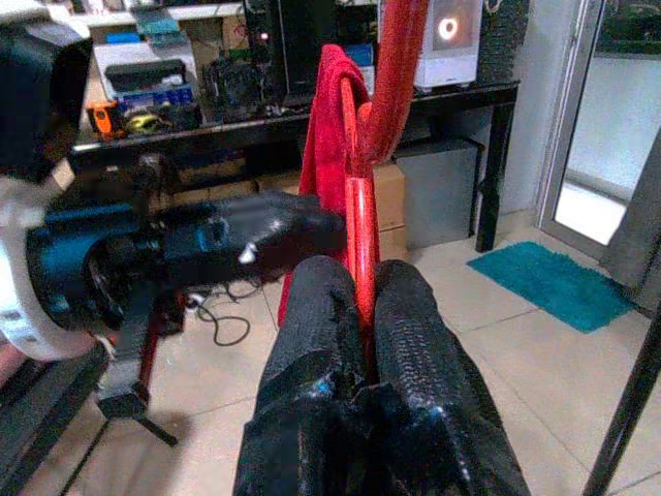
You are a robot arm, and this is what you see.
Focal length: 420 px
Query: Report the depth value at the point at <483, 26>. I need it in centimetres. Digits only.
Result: 116.2
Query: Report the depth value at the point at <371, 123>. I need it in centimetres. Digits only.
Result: 7.8
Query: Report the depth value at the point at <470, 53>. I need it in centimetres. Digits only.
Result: 117.1
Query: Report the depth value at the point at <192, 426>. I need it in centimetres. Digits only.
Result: 100.8
